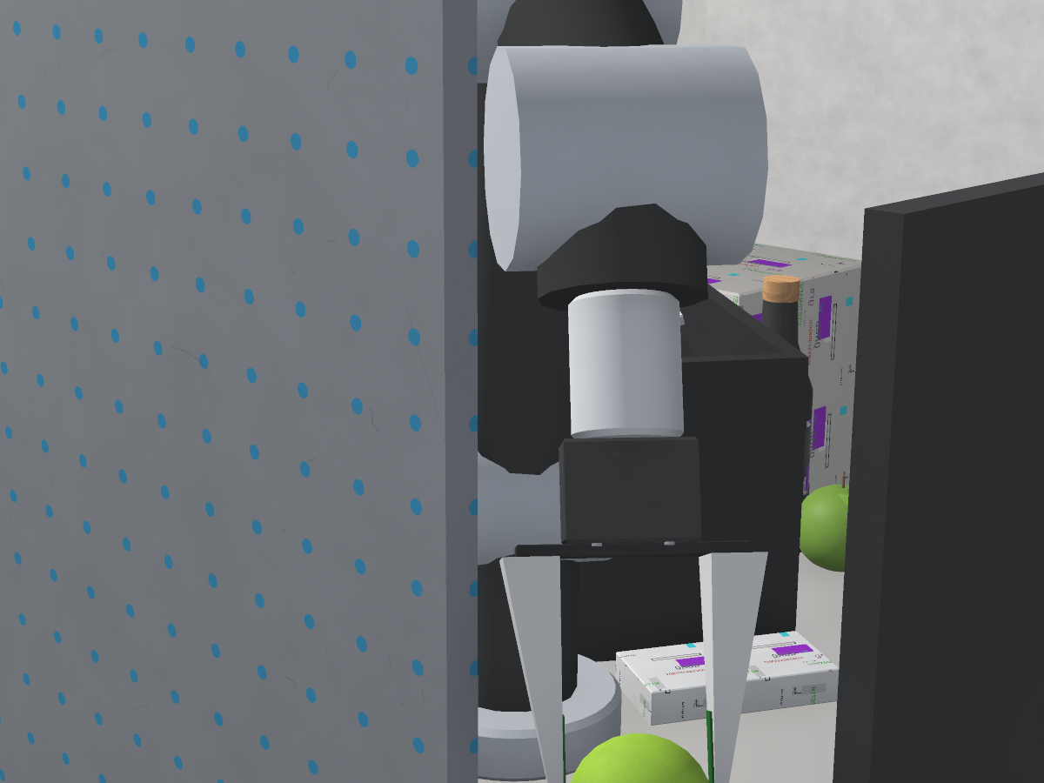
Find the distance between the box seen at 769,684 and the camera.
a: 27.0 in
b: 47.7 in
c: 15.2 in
b
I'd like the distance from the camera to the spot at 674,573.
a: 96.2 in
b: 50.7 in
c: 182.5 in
b
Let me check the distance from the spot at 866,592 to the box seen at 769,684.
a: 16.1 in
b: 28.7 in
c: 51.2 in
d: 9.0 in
a
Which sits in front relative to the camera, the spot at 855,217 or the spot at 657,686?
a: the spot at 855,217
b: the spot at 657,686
b
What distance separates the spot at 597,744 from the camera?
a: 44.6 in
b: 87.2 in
a
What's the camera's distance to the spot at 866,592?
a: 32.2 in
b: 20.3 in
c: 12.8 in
a
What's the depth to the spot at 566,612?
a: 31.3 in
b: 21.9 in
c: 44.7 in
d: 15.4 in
c
